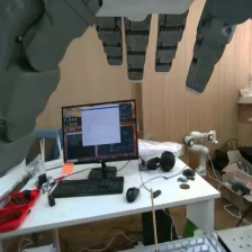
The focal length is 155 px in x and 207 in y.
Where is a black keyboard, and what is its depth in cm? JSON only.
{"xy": [87, 188], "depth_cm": 93.9}
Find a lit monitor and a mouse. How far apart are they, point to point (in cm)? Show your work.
Lit monitor: at (73, 148), depth ≈ 109.5 cm
Mouse: at (132, 195), depth ≈ 81.1 cm
Offset across the image ≈ 43.4 cm
Depth offset = 109.5 - 81.1 = 28.4 cm
Straight-line distance = sqrt(offset across the image^2 + depth offset^2) = sqrt(43.4^2 + 28.4^2) = 51.9 cm
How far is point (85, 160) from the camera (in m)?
1.091
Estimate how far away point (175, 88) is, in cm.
266.2
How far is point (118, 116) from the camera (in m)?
1.094
